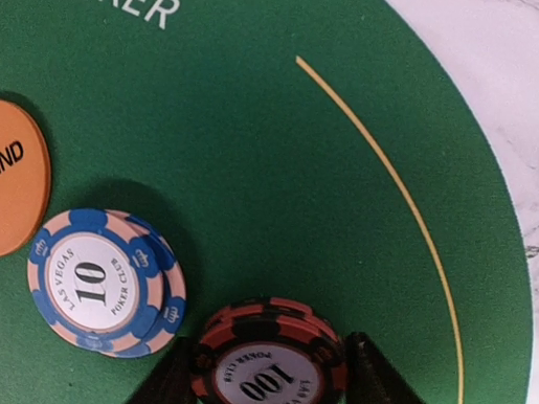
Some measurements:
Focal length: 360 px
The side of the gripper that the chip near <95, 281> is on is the left.
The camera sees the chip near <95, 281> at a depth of 84 millimetres.
